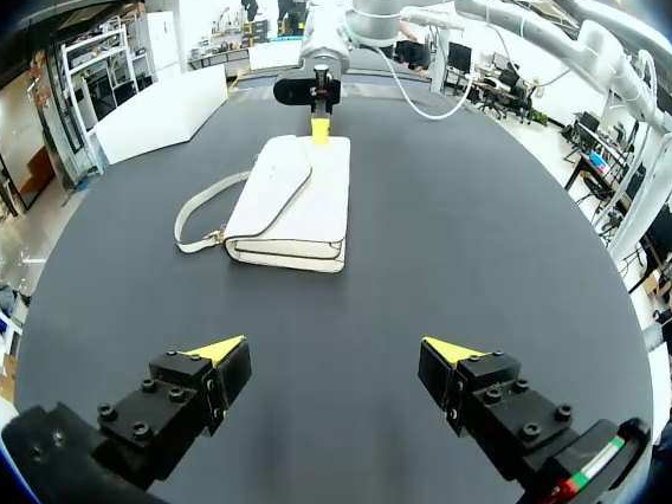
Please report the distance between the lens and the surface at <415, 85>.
105 centimetres.
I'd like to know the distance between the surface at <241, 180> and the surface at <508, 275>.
45 centimetres.
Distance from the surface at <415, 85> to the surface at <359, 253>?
120 centimetres.
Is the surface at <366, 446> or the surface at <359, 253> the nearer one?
The surface at <366, 446>.
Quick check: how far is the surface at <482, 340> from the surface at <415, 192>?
25 centimetres.
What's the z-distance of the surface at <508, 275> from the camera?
29 centimetres.
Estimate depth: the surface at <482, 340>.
24 centimetres.
